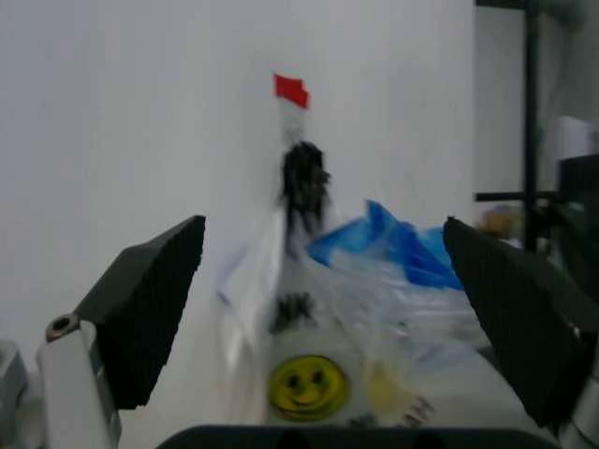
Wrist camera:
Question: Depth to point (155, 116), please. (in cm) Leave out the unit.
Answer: 34.8

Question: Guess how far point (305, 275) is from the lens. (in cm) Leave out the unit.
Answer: 44.3

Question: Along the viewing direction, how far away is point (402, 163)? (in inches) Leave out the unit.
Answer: 23.0

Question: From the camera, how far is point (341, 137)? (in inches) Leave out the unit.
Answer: 19.7

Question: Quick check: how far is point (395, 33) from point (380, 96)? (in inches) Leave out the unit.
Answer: 4.1

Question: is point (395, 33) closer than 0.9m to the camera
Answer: yes

